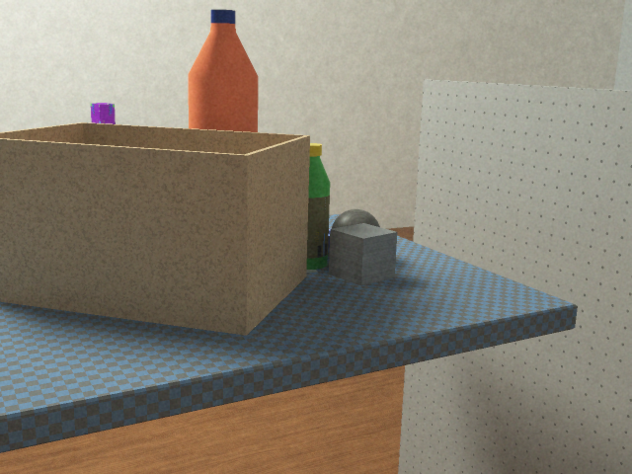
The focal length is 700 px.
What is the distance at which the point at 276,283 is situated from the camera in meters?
0.736

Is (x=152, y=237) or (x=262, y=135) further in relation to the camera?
(x=262, y=135)

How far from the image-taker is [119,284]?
685 mm

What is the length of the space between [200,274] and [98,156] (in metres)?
0.147

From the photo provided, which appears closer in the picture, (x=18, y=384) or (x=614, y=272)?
(x=18, y=384)

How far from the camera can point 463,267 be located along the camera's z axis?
0.910 metres

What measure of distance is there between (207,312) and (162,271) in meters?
0.059

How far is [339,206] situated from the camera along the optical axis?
488.1cm

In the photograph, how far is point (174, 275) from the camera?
666 mm

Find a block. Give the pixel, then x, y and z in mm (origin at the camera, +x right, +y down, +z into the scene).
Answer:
(362, 254), at (54, 20, 810)

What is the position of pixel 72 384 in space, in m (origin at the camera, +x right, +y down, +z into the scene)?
(-0.192, 0.116, 0.552)

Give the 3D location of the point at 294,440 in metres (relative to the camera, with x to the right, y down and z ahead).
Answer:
(-0.067, 0.641, 2.198)

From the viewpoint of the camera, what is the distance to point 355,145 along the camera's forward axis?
4.823 metres

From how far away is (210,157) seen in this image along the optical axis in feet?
2.062

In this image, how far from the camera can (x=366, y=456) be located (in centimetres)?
212.1

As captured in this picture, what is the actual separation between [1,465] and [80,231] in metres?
1.639

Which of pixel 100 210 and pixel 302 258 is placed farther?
pixel 302 258

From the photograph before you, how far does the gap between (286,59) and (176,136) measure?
3.761 meters
